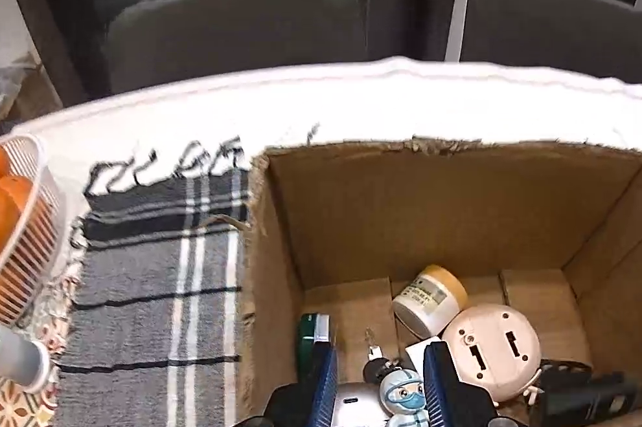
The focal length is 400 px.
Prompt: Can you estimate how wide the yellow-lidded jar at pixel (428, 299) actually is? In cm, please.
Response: approx. 4.7 cm

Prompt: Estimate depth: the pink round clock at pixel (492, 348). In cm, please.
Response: approx. 24.9 cm

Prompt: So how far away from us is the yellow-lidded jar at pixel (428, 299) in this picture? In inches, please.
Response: approx. 10.2 in

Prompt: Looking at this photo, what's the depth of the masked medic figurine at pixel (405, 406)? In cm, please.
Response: approx. 21.1 cm

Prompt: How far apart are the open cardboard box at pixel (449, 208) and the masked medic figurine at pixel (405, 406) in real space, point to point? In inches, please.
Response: approx. 4.6 in

